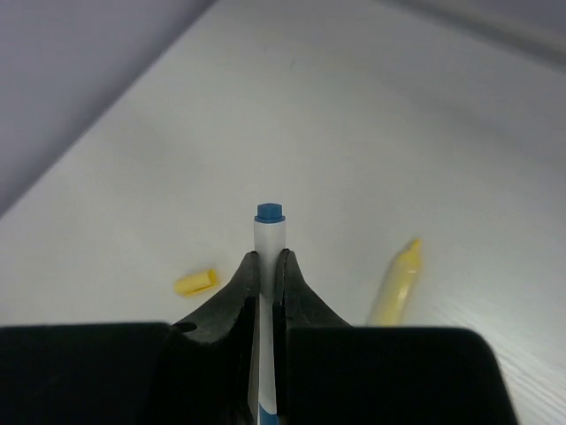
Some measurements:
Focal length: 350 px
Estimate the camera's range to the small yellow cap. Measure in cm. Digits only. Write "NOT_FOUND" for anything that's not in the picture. 33.5
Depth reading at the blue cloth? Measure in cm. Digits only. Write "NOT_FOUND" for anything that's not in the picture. NOT_FOUND
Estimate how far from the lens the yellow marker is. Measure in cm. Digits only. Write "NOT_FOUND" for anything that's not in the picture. 29.2
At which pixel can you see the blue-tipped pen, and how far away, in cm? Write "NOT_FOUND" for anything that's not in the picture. column 269, row 231, 13.7 cm
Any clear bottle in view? nope
